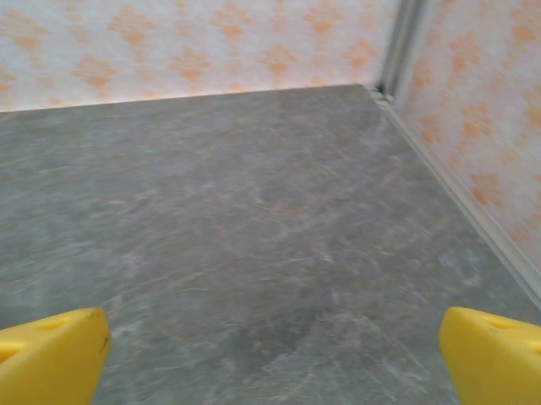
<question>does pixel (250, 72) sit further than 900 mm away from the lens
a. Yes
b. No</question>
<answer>b. No</answer>
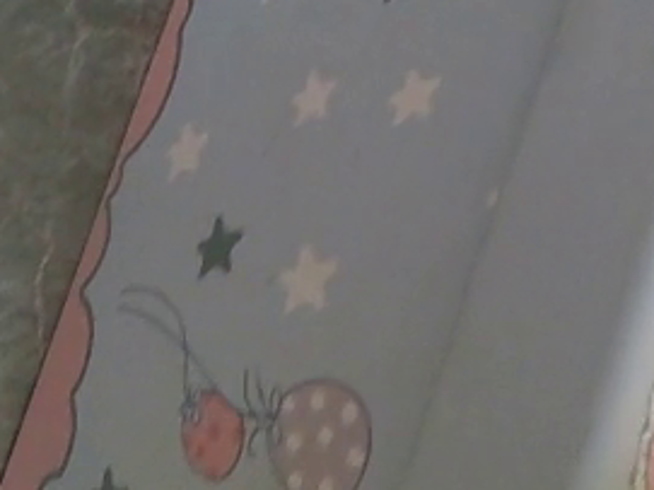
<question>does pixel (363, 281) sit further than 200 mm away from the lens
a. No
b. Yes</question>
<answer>a. No</answer>
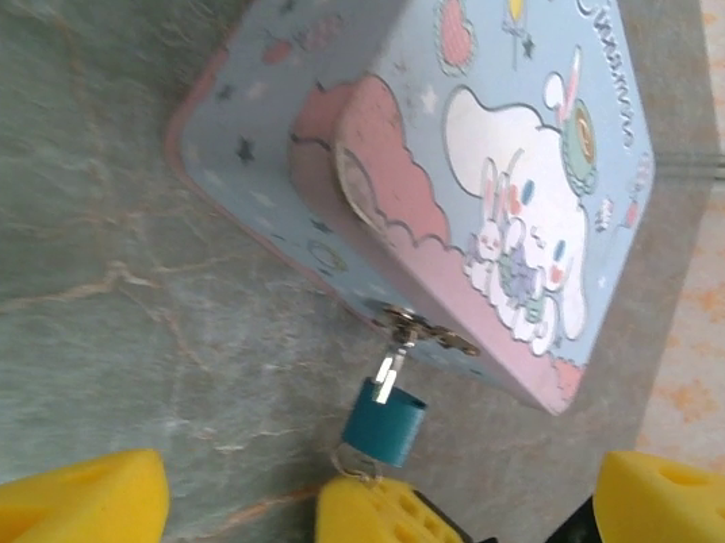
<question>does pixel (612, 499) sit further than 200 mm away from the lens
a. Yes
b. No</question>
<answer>b. No</answer>
